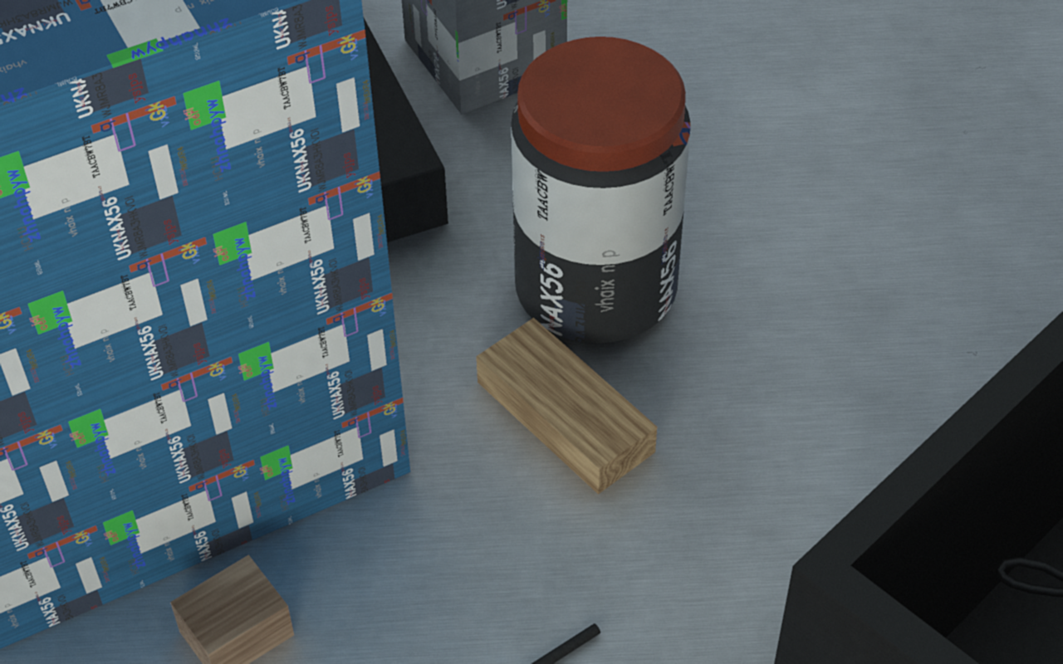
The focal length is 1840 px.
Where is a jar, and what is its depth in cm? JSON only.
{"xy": [599, 187], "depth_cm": 78.3}
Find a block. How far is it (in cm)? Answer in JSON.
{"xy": [233, 616], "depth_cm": 75.2}
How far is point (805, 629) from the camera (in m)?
0.613
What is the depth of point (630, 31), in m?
1.012
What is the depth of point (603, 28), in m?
1.014
